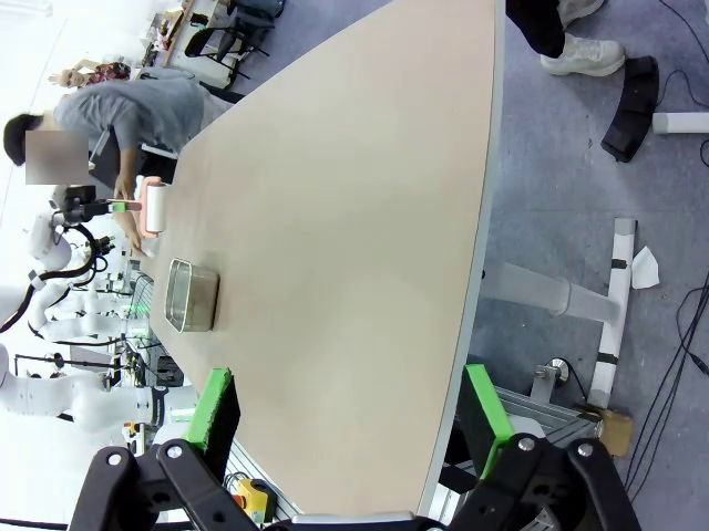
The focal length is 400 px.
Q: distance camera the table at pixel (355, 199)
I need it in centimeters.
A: 40.1 cm
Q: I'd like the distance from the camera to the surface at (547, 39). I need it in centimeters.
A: 96.7 cm
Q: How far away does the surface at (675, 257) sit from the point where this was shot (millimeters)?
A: 803 mm
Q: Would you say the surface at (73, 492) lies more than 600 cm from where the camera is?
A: no
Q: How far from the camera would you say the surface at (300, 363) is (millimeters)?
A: 437 mm
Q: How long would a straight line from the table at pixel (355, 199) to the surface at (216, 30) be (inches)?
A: 152.0 in
